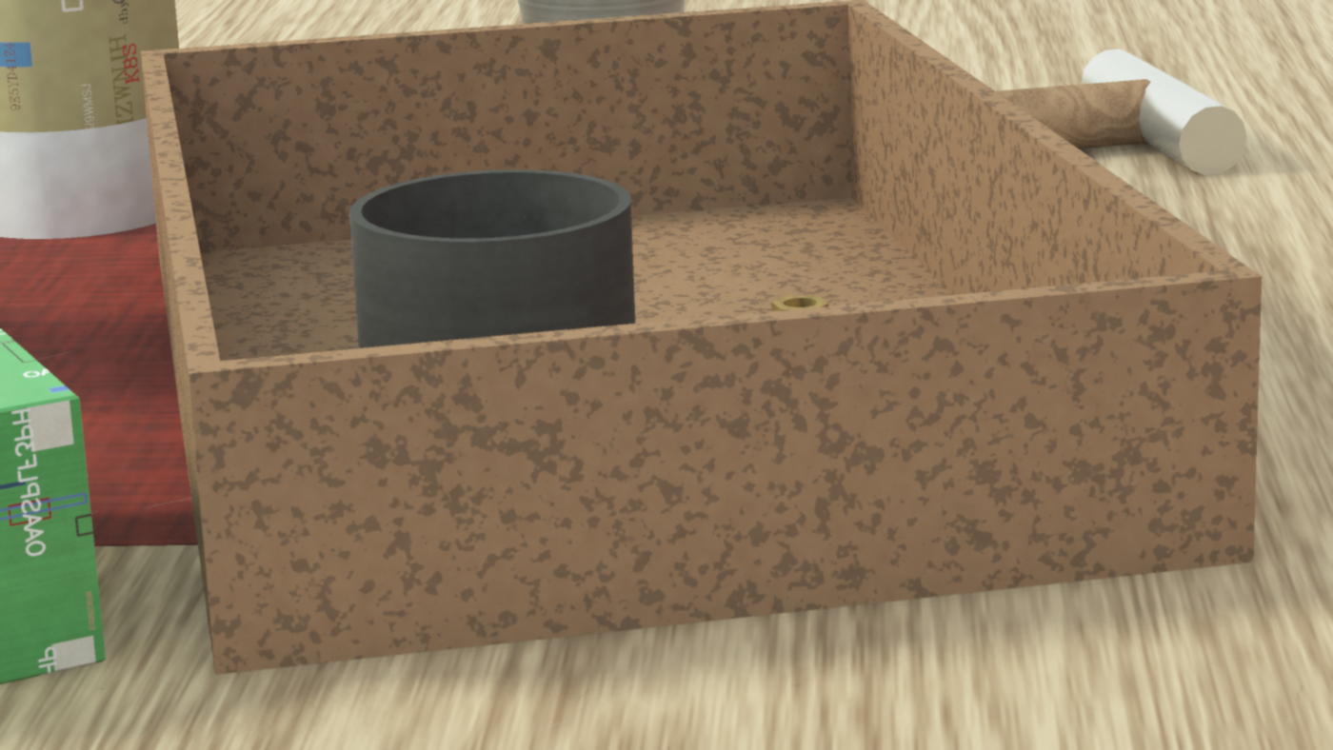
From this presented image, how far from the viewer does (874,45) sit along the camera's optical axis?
104.1cm

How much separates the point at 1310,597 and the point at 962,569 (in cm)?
8.5

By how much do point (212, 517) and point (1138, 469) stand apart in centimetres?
22.7

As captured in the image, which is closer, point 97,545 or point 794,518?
point 794,518

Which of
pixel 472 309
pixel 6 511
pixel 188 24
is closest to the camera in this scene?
pixel 6 511

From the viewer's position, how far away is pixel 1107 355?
72.4 centimetres

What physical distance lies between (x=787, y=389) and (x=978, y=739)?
10.2cm

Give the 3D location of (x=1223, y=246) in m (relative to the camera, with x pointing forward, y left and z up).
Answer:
(1.029, -0.193, 0.045)

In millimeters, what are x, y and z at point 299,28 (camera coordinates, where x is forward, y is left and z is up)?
(1457, 180, 170)

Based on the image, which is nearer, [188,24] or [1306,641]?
[1306,641]

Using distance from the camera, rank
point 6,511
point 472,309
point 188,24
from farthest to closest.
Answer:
point 188,24 → point 472,309 → point 6,511

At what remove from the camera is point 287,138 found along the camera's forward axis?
3.436ft

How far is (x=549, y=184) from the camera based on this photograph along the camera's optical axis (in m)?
0.80

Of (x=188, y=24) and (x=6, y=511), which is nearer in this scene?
(x=6, y=511)

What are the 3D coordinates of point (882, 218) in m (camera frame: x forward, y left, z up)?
(1.053, -0.076, 0.056)

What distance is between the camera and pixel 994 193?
0.92 metres

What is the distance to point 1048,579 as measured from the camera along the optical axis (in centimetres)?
73.9

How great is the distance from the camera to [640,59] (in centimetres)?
106.4

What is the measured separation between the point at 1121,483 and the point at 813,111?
1.223 ft

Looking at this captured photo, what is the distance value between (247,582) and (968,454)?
17.7 cm

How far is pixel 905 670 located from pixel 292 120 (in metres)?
0.43

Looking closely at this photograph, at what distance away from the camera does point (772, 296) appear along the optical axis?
97.7 cm

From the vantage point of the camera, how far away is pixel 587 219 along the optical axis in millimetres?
797
